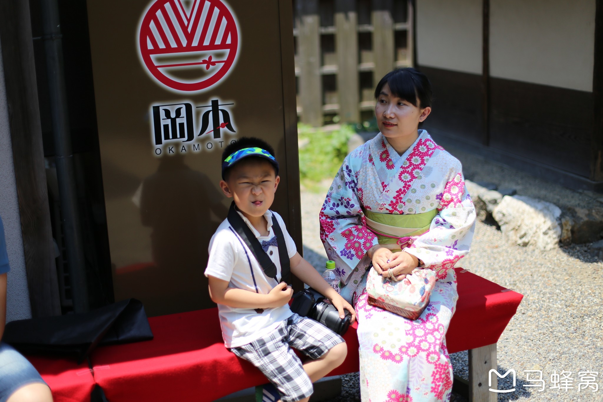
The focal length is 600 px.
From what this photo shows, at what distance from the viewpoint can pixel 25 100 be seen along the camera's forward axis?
2768 millimetres

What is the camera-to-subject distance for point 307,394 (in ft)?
8.04

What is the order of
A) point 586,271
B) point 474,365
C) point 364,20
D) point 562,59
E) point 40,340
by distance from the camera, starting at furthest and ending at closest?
point 364,20
point 562,59
point 586,271
point 474,365
point 40,340

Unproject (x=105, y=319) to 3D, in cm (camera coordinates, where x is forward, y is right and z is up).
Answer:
(264, -85, -52)

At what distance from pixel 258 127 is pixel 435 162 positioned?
94 centimetres

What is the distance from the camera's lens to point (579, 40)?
5125 millimetres

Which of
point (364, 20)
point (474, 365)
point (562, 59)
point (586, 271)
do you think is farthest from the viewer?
point (364, 20)

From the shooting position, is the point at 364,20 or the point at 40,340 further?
the point at 364,20

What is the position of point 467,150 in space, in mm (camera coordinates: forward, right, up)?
(7164, 1972, 601)

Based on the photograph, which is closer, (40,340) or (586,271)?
(40,340)

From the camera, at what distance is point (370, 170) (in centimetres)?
298

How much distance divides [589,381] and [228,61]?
2.55 meters

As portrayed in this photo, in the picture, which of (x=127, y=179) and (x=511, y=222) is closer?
(x=127, y=179)

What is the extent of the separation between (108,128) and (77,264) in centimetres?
71

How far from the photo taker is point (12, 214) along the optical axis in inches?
111

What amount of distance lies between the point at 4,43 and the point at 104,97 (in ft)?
1.58

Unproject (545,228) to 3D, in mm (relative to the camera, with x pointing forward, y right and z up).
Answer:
(4934, 1991, -229)

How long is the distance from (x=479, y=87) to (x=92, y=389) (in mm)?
5758

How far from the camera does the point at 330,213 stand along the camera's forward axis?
120 inches

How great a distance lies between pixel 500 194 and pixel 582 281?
4.29ft

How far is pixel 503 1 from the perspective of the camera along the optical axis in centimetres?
625

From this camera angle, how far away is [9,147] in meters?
2.78

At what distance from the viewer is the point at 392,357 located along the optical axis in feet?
8.44
